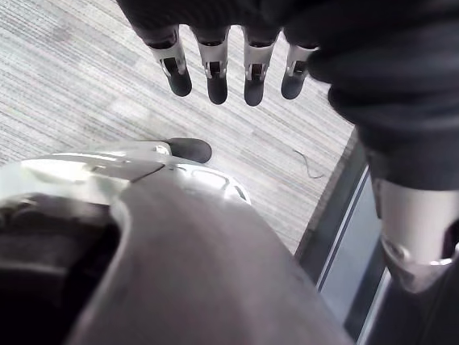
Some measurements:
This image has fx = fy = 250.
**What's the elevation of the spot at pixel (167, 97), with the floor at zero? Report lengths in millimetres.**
Relative to the floor, the height of the spot at pixel (167, 97) is 0mm.

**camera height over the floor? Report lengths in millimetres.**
The lens's height over the floor is 601mm.

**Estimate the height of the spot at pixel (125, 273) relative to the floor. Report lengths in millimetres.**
The spot at pixel (125, 273) is 524mm above the floor.

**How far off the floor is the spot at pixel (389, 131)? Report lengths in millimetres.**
The spot at pixel (389, 131) is 551mm above the floor.

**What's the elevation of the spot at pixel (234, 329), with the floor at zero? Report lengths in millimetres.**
The spot at pixel (234, 329) is 543mm above the floor.

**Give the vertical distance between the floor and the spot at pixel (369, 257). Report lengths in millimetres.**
The spot at pixel (369, 257) is 132mm above the floor.

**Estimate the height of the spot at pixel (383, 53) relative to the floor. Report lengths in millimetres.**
Measured up from the floor, the spot at pixel (383, 53) is at 559mm.

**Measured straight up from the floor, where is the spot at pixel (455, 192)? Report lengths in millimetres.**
The spot at pixel (455, 192) is 553mm above the floor.

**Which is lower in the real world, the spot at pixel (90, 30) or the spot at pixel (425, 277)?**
The one that's lower is the spot at pixel (90, 30).

